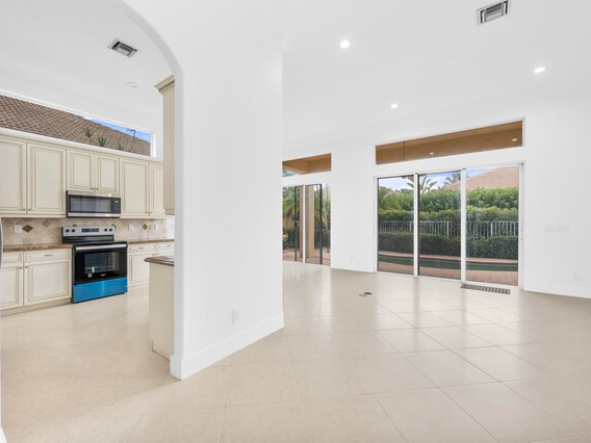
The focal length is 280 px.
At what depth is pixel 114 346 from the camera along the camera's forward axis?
276cm

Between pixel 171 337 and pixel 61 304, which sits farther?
pixel 61 304

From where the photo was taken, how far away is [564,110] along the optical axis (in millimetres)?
4778

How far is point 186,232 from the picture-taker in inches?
87.3

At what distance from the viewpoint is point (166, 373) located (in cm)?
228

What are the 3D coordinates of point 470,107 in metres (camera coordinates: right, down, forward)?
(3.39, -2.21, 5.50)

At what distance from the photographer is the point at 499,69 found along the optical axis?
425 centimetres

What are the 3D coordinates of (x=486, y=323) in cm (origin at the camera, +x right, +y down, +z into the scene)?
(233, 125, 346)

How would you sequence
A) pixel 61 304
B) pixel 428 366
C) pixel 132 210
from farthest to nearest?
pixel 132 210 → pixel 61 304 → pixel 428 366

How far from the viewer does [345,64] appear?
4.11 m

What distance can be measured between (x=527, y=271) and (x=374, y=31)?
4844 mm

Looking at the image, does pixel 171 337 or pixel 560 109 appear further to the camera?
pixel 560 109

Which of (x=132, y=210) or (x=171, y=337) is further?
(x=132, y=210)

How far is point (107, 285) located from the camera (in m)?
4.53

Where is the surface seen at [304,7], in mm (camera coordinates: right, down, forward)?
(91, -2288, 2991)

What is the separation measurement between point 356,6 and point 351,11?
8 cm

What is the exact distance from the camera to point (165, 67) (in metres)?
4.00

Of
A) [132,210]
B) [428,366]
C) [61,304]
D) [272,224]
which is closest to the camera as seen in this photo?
[428,366]

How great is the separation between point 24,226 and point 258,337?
13.5ft

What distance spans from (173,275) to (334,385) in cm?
160

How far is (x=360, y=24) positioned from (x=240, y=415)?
157 inches

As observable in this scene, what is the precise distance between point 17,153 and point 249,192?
362cm

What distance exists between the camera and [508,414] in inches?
72.3
